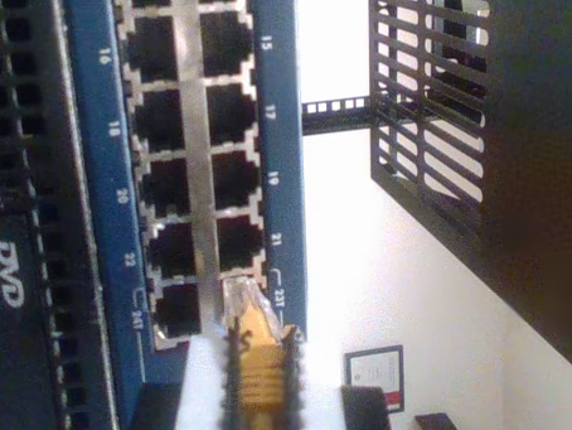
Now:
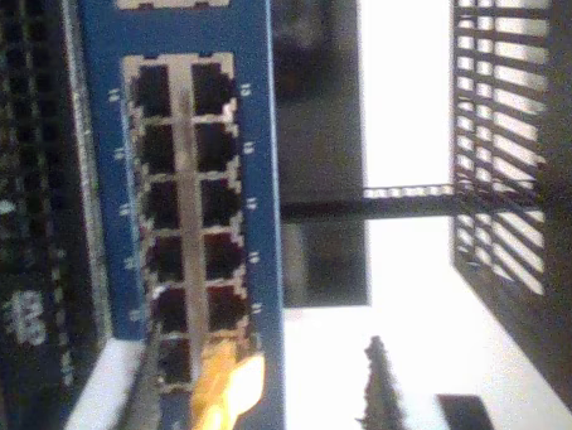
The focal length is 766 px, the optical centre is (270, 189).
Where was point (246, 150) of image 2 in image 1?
[263, 46]
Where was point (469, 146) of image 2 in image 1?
[389, 53]
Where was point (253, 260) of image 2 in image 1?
[273, 181]
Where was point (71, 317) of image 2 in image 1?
[56, 269]
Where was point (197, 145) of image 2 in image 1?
[203, 42]
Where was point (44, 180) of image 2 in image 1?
[12, 96]
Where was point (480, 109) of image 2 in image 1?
[403, 13]
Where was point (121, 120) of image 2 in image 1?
[106, 12]
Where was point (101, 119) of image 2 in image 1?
[79, 11]
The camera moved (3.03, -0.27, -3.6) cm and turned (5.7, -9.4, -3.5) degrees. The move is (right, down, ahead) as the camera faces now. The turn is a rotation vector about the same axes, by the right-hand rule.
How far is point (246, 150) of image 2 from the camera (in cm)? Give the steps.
In image 1: (263, 46)
Lens distortion: small
With the camera's turn undone = (263, 46) rotated by (-5.7, 9.4, 3.5) degrees = (395, 126)
Parallax in x = 395 − 246 = 149 px
Pixels from centre = 395 − 270 = 125 px
Depth = (focal length × move right − pixels from centre × move ahead) / parallax = (766 × 3.03 − 125 × (-3.6)) / 149 = (2320.98 − (-450)) / 149 = 2770.98 / 149 = 18.6 cm
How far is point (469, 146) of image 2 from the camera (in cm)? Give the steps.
In image 1: (389, 53)
Lens distortion: small
With the camera's turn undone = (389, 53) rotated by (-5.7, 9.4, 3.5) degrees = (526, 138)
Parallax in x = 526 − 469 = 57 px
Pixels from centre = 526 − 270 = 256 px
Depth = (focal length × move right − pixels from centre × move ahead) / parallax = (766 × 3.03 − 256 × (-3.6)) / 57 = (2320.98 − (-921.6)) / 57 = 3242.58 / 57 = 56.9 cm
